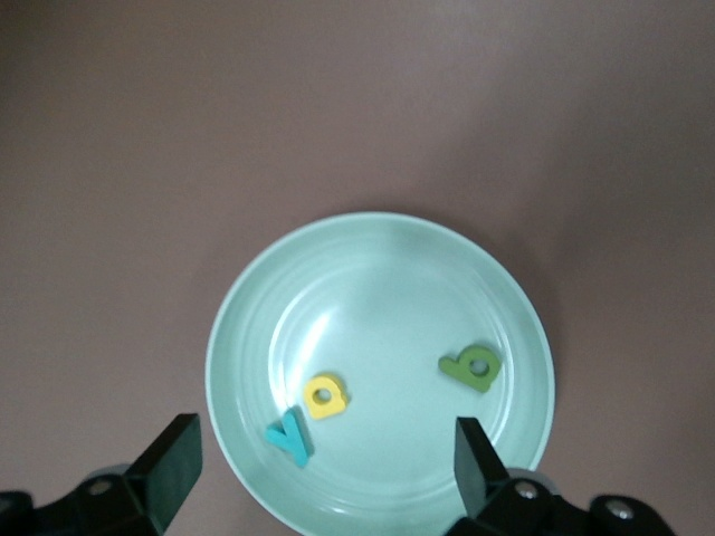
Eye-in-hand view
A straight line from the surface at [550, 40] to the surface at [213, 342] would be 26 cm long.
From the viewpoint of this photo, the surface at [60, 265] is 29 cm away.
The picture puts the surface at [298, 93] at a depth of 26 cm.
The direct distance between the surface at [60, 265] and the surface at [298, 93] works out to 20 cm.
The camera is separated from the surface at [181, 300] by 28 cm.
